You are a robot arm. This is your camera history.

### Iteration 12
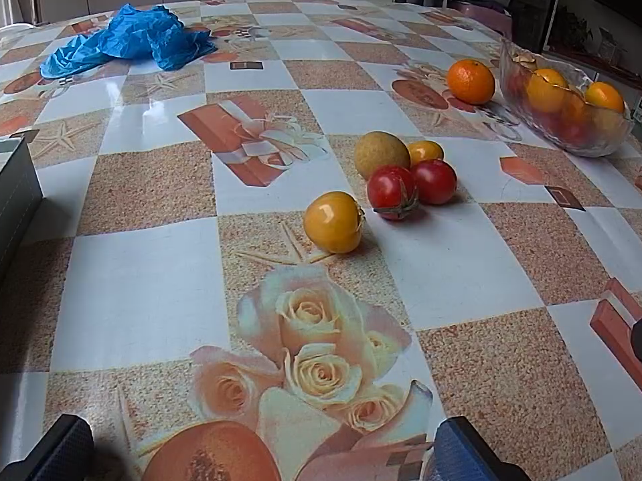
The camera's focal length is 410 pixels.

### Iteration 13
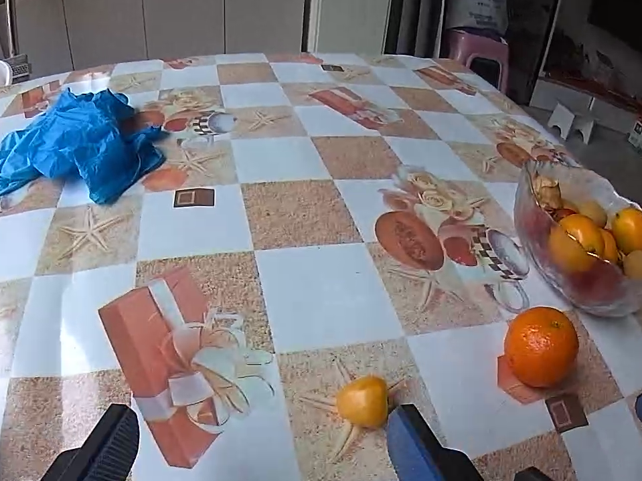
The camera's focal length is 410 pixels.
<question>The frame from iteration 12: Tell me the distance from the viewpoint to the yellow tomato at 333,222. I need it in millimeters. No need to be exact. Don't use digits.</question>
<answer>one hundred forty-five millimetres</answer>
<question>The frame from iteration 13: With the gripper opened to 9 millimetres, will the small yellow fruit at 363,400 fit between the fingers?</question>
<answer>no</answer>
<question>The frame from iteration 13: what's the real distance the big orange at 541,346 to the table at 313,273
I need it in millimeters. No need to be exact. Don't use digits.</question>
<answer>one hundred twenty-one millimetres</answer>
